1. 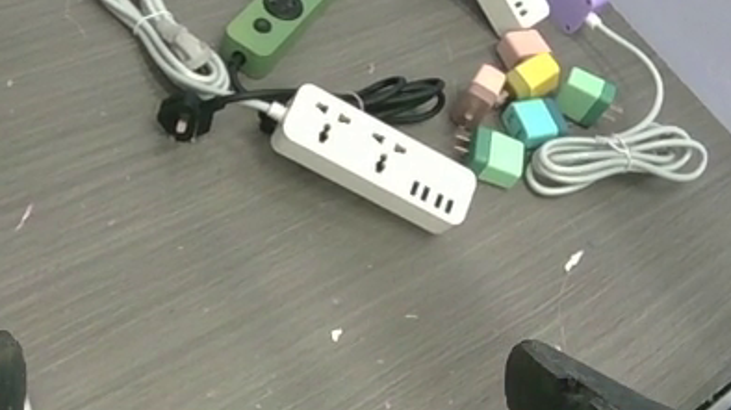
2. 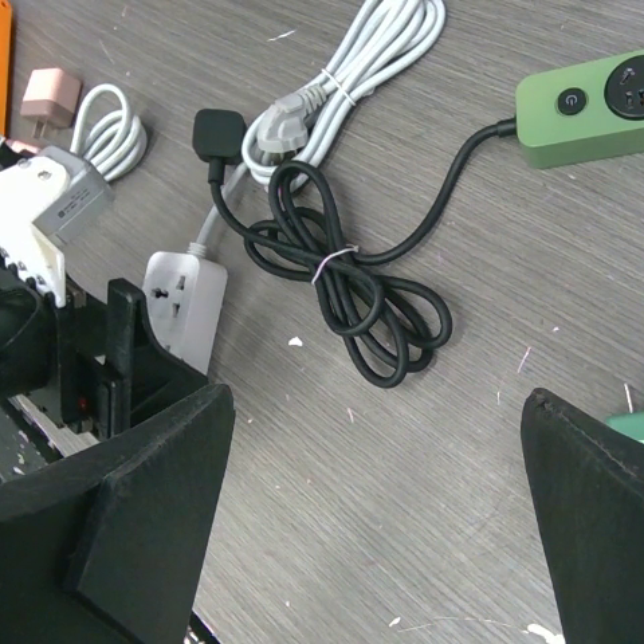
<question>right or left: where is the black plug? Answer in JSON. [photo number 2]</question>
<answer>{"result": "left"}</answer>
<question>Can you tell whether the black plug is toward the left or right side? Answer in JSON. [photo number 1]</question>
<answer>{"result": "left"}</answer>
